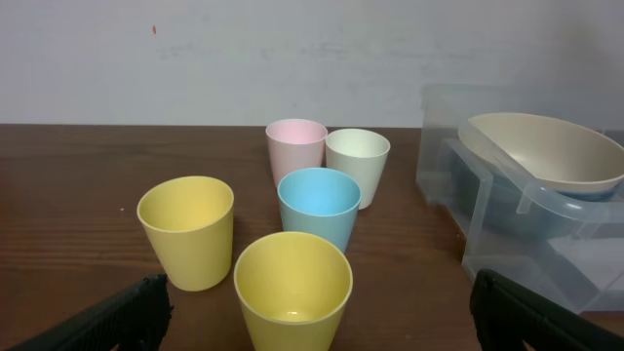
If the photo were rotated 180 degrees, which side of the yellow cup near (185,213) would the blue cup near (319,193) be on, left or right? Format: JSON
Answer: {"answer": "left"}
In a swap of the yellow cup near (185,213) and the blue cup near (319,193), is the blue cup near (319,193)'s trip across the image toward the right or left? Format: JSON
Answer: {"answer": "left"}
